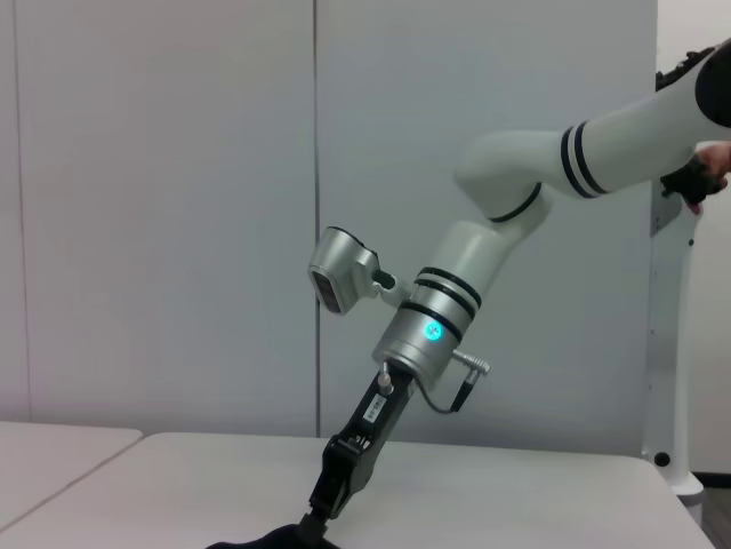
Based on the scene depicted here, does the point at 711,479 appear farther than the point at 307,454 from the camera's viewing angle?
Yes

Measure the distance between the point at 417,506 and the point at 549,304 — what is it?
11.37 inches

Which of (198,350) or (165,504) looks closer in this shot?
(165,504)

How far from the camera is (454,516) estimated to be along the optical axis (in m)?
0.606

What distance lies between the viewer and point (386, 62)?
78.8 cm

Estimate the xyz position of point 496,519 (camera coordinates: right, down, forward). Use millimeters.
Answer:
(118, 206, 598)

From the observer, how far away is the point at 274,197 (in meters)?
0.828

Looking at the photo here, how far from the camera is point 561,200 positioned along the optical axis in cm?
77.6

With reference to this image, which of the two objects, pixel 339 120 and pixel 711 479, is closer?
pixel 339 120

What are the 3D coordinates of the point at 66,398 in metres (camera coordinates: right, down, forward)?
(-0.371, 0.153, 0.895)

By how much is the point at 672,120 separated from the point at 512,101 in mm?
342

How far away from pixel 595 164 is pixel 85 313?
0.654 metres

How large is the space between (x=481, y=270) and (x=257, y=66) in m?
0.417

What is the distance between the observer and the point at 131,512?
24.32 inches

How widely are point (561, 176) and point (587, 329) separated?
318 millimetres

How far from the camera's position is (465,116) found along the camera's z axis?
2.564 ft

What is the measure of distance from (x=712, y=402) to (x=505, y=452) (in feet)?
5.276

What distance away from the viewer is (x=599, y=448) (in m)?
0.790

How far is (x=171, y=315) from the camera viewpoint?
2.834ft

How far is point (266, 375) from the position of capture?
85.2 centimetres

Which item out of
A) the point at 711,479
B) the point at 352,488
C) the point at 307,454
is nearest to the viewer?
the point at 352,488

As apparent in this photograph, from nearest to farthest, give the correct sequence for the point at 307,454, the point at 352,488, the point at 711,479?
the point at 352,488, the point at 307,454, the point at 711,479

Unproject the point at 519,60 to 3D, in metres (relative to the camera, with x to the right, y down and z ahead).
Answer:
(0.176, -0.239, 0.766)
